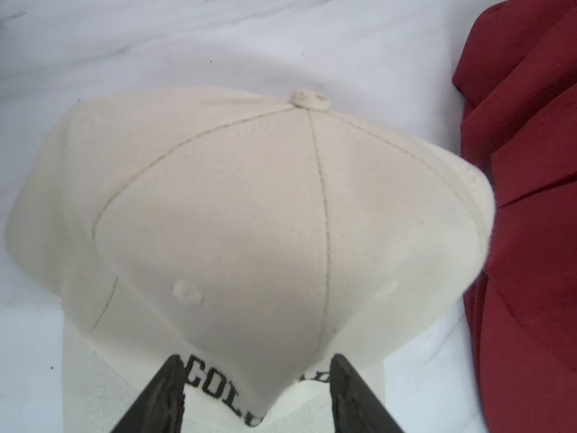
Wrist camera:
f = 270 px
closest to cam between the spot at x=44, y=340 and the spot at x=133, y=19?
The spot at x=44, y=340.

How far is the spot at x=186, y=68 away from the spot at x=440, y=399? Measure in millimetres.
255 mm.

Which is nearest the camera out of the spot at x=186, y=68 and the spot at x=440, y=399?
The spot at x=186, y=68.

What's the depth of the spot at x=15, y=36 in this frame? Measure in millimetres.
133 mm.

